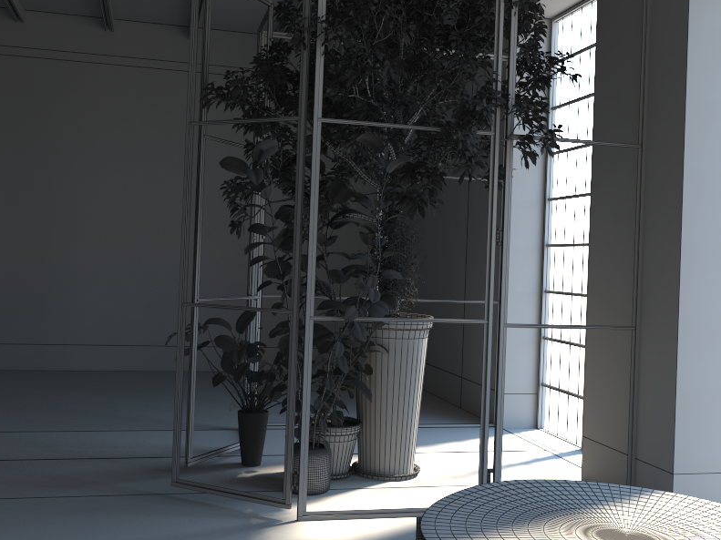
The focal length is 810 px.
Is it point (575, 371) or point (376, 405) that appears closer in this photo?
point (376, 405)

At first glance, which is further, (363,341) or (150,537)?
(363,341)

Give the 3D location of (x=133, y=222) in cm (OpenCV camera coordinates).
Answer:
(-280, -59, 991)

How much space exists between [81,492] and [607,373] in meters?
3.42

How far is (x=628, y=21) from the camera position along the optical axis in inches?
208

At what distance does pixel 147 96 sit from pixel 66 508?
6.47 meters

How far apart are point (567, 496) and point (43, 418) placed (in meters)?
4.80

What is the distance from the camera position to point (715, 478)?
188 inches

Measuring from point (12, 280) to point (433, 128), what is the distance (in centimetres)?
675

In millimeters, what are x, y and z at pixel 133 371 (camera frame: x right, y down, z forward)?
(-2800, 1247, 9936)

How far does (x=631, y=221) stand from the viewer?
5182 mm

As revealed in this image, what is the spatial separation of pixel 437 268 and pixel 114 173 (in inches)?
162

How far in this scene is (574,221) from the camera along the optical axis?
22.9ft

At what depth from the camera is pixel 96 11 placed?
950 cm

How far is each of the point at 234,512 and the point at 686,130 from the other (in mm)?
3402

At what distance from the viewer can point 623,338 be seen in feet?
17.2

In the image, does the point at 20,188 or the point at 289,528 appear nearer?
the point at 289,528

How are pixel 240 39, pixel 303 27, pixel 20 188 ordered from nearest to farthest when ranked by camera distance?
pixel 303 27 < pixel 20 188 < pixel 240 39

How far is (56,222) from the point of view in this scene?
31.8ft

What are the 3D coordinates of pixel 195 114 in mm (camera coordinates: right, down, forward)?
(-2076, -1961, 10072)

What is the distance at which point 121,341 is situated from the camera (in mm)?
9902

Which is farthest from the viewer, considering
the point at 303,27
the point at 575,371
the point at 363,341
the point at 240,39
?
the point at 240,39

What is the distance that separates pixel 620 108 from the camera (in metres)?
5.33
